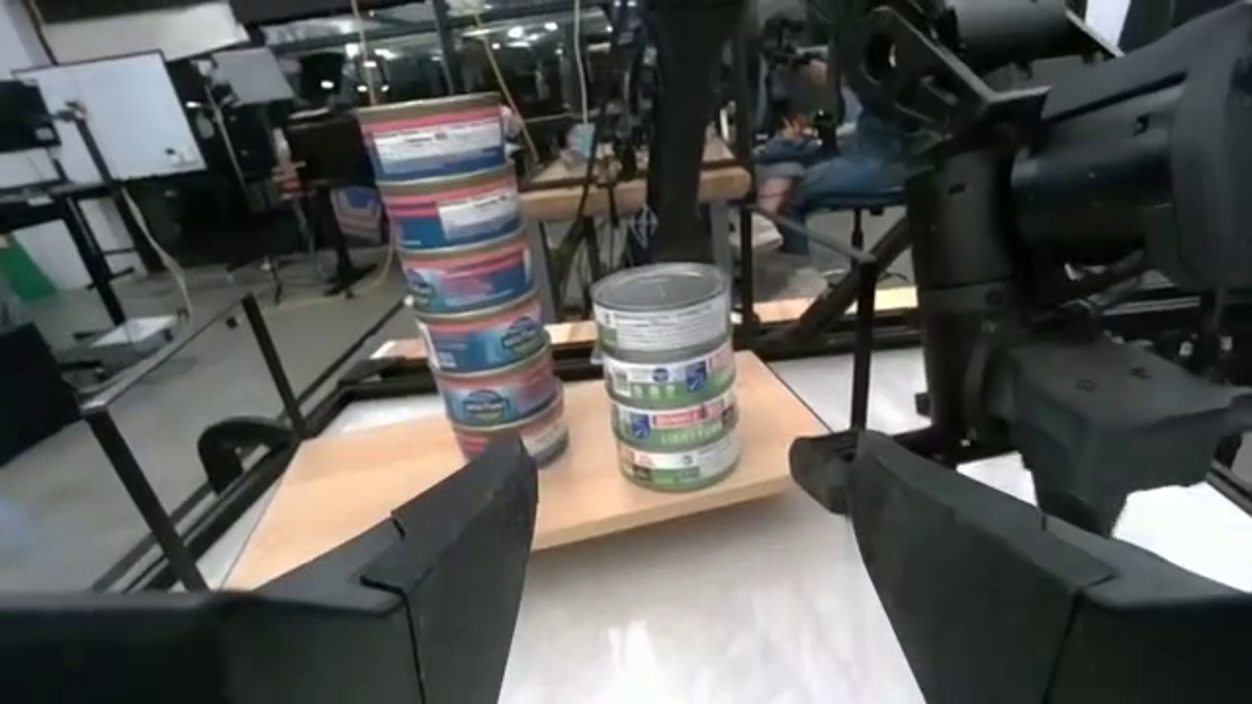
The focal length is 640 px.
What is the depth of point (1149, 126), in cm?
17.9
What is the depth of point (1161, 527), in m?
0.388
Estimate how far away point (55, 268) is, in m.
3.471
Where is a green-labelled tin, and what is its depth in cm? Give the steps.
Location: (668, 384)
Edge pixels: (607, 385), (734, 371)
Span in pixels = √((734 − 607)² + (385 − 371)²) = 128 px
Physical span ≈ 7.8 cm
Depth = focal length × physical span ÷ span in pixels = 640 × 7.8 ÷ 128 = 39.0 cm
